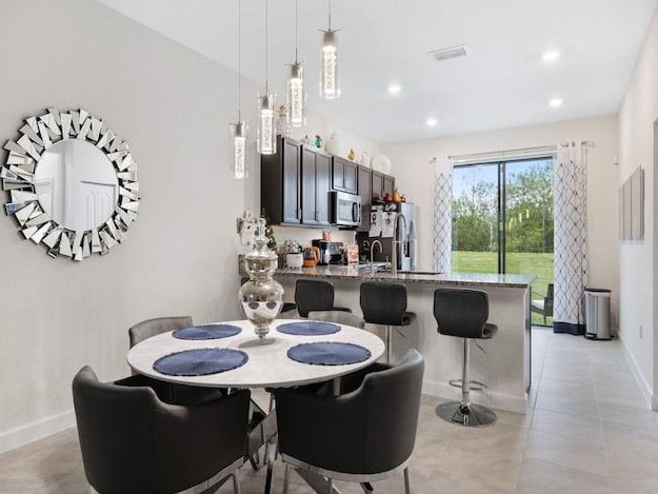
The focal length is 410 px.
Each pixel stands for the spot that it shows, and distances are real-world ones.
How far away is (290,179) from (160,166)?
1.40 metres

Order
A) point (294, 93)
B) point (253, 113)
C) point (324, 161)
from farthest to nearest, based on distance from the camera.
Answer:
point (324, 161) > point (253, 113) > point (294, 93)

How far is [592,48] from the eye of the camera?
143 inches

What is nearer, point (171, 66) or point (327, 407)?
point (327, 407)

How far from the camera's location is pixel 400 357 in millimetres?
3601

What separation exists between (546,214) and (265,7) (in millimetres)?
4958

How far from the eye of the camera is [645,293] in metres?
3.42

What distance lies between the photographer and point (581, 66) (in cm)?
400

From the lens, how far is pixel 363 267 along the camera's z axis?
5429 mm

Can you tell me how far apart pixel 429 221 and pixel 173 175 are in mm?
4454

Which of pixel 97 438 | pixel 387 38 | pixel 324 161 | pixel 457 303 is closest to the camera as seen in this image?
pixel 97 438

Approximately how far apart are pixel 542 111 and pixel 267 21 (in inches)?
153

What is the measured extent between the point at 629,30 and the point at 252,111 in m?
3.34

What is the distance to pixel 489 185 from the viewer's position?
21.3ft

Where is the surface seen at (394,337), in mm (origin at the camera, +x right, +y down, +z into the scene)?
(566, 785, 3589)

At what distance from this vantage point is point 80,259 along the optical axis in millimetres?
2779

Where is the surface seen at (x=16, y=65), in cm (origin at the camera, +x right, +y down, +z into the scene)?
(-188, -109, 247)

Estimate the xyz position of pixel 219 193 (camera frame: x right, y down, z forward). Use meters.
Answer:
(-1.04, -0.51, 3.90)

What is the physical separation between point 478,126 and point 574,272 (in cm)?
243

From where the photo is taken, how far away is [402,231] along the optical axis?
613 centimetres

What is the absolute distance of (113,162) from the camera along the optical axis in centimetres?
297

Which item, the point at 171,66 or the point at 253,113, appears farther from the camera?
the point at 253,113

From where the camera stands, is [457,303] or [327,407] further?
[457,303]
